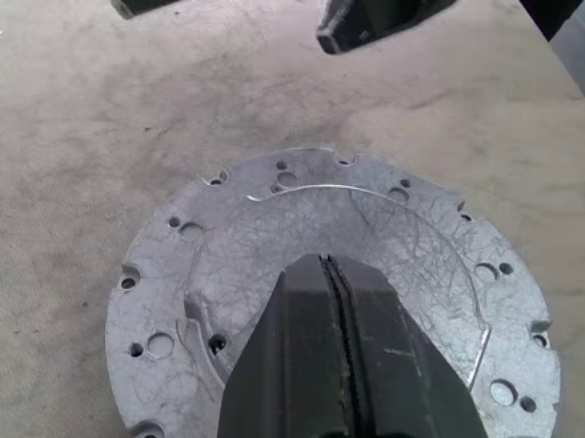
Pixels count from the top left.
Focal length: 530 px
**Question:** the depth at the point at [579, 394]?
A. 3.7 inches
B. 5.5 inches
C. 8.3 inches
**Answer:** B

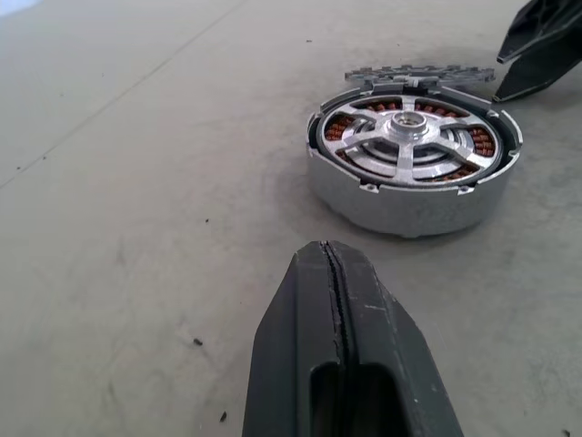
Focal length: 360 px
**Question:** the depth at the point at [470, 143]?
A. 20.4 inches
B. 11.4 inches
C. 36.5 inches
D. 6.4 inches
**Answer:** D

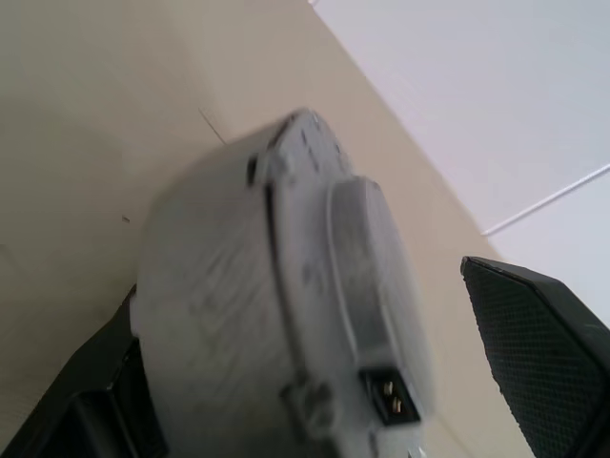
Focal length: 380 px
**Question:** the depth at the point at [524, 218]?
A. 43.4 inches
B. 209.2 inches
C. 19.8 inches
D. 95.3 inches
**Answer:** C

